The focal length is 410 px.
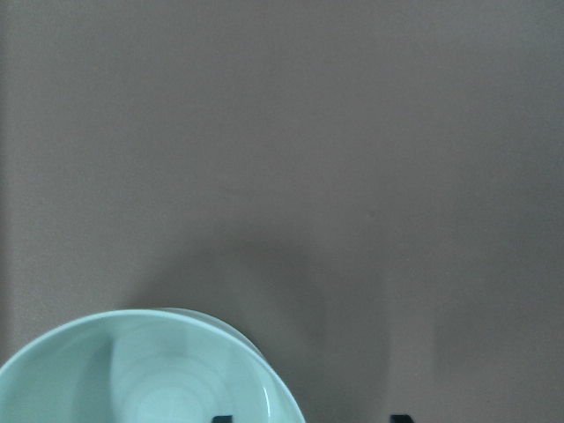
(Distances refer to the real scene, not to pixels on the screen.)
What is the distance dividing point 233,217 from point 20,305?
0.101 metres

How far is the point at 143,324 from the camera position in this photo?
0.177m

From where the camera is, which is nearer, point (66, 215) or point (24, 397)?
point (24, 397)

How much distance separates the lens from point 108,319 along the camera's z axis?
6.72 inches

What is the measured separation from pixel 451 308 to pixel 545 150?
8.2 centimetres

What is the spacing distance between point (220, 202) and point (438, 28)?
4.82 inches

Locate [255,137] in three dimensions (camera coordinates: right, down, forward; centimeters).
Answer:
(-1.2, -3.4, 17.9)

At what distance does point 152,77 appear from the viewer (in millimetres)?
178

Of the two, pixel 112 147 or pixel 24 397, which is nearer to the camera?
pixel 24 397

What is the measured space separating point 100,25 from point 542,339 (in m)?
0.240

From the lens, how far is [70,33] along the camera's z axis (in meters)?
0.176

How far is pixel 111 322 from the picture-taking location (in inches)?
6.78

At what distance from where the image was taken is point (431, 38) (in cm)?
18.0

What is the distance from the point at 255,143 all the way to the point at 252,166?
0.010m

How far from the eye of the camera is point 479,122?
0.597 ft

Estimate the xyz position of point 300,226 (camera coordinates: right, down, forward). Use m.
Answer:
(0.008, 0.006, 0.181)

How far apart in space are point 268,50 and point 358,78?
41 millimetres

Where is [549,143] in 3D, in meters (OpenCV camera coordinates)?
(0.120, -0.032, 0.183)

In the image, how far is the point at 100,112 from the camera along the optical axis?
17.8cm

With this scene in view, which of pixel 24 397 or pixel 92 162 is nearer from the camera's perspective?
pixel 24 397

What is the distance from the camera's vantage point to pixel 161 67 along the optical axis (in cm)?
17.8
